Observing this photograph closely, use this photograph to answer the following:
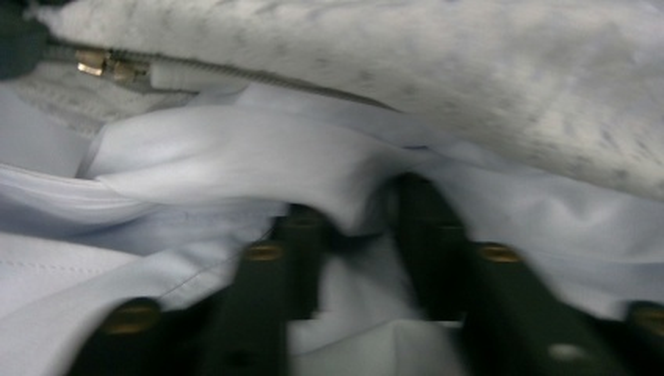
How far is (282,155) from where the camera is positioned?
9.3 centimetres

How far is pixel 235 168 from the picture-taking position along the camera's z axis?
9.2 centimetres

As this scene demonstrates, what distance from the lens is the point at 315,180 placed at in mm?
93
